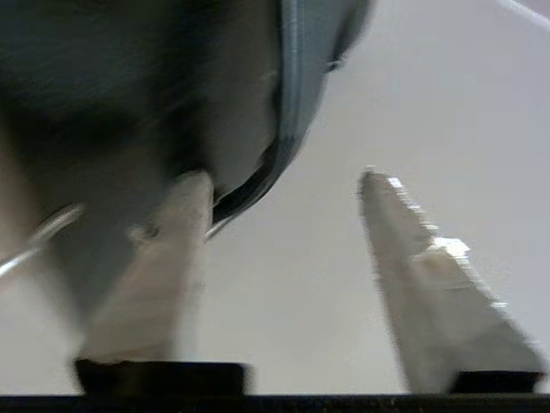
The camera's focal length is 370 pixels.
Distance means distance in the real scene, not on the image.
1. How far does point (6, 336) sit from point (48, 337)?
3.7 cm
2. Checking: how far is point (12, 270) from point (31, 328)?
5.5 cm
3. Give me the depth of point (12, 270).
32.3 cm
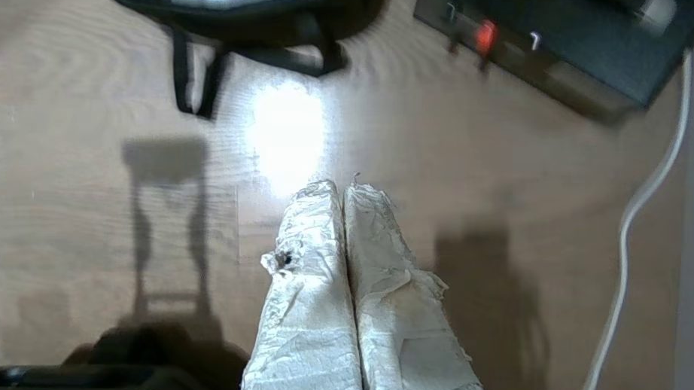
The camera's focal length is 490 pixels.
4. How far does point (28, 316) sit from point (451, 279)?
64.8 cm
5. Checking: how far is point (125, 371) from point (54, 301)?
31.4 cm
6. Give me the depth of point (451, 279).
67.5 cm
